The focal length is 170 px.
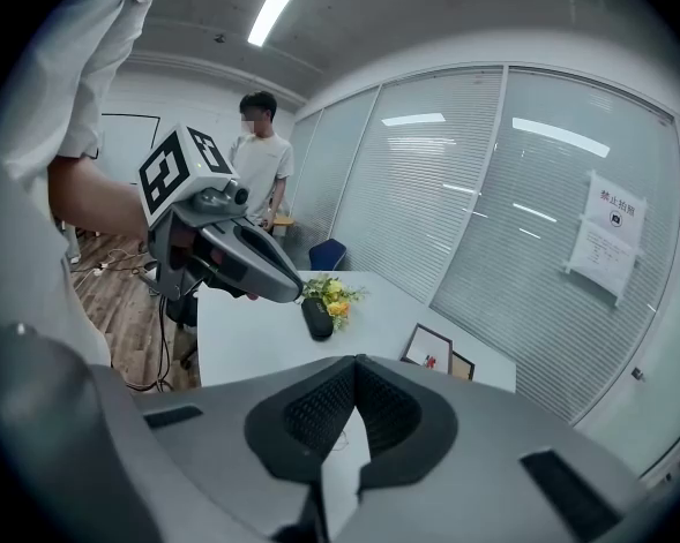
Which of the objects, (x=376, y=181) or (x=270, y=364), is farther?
(x=376, y=181)

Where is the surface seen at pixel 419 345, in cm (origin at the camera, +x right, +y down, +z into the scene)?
(23.7, 22.4, 47.2)

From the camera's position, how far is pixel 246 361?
34.0 cm

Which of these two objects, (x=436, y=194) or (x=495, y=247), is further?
(x=436, y=194)

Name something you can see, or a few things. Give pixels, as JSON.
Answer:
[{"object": "glasses", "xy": [340, 442]}]

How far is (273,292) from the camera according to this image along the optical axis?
0.154 metres

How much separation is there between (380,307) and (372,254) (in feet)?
1.927

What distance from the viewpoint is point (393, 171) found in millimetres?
1123

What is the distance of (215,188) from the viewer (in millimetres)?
139

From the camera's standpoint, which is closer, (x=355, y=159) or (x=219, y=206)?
(x=219, y=206)

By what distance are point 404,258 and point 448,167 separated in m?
0.616

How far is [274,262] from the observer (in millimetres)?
182

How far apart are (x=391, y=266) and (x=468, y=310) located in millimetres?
536

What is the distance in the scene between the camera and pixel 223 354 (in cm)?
33.2

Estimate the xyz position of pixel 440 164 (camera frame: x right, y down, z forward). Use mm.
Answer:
(590, -649, 852)

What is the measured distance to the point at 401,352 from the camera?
501 mm

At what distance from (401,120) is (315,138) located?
4.706ft

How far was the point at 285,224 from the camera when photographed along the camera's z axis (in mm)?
2024
